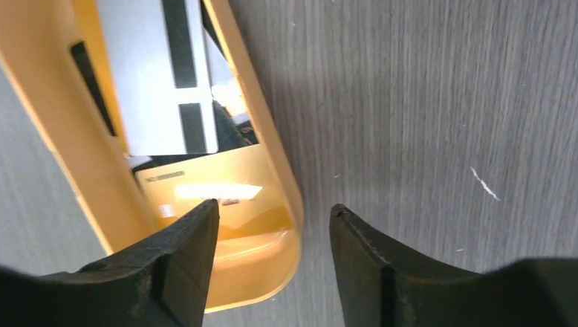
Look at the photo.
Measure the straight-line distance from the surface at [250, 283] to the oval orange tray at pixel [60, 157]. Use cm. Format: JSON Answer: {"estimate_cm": 11.6}
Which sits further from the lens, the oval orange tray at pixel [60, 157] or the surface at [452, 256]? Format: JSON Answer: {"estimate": "surface at [452, 256]"}
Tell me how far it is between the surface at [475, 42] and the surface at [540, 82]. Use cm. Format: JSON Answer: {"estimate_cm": 3.8}
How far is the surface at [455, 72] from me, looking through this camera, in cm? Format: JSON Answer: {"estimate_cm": 16.3}
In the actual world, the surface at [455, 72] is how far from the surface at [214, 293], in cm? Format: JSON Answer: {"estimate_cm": 17.3}
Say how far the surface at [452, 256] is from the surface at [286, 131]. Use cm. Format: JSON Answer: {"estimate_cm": 12.3}
